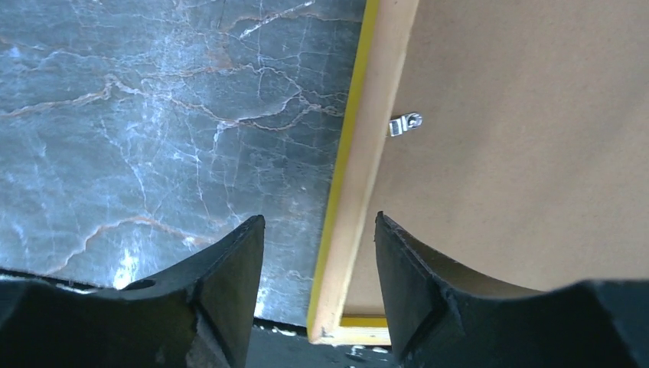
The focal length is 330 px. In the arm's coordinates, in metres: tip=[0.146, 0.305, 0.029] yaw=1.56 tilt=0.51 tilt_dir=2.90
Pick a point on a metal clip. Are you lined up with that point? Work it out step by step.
Metal clip: pixel (404, 123)
Spot straight below the gripper: (313, 199)
Error right in the picture: about 0.043 m
Error up in the picture: about 0.039 m
Picture right, in the arm's axes = (cos(yaw), sin(yaw)) = (cos(1.56), sin(1.56)) = (0.011, 1.000)
Picture up, in the arm's axes = (-sin(yaw), cos(yaw)) = (-1.000, 0.011)
Move = error right * picture right + error up * picture up = 0.043 * (0.011, 1.000) + 0.039 * (-1.000, 0.011) = (-0.039, 0.043) m
New position = tip + move = (0.146, 0.305) + (-0.039, 0.043) = (0.107, 0.348) m
Length of the move = sqrt((-0.039)^2 + 0.043^2) = 0.058 m
Lined up (within 0.02 m)? 0.058 >= 0.02, so no
